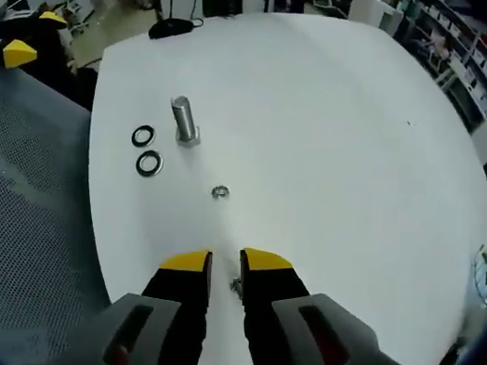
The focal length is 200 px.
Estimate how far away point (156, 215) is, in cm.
21.4
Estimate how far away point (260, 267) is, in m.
0.084
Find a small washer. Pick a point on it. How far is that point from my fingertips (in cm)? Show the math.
Where the fingertips would meet: pixel (233, 244), depth ≈ 12.8 cm
Small washer: pixel (144, 127), depth ≈ 27.0 cm
Ahead = object depth - fingertip depth = 27.0 - 12.8 = 14.2 cm
Right of the fingertips ≈ -11.8 cm
Down from the fingertips ≈ -10.9 cm
Total distance = √(ahead² + right² + down²) = √(14.2² + (-11.8)² + (-10.9)²) = 21.4 cm
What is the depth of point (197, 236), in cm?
20.3
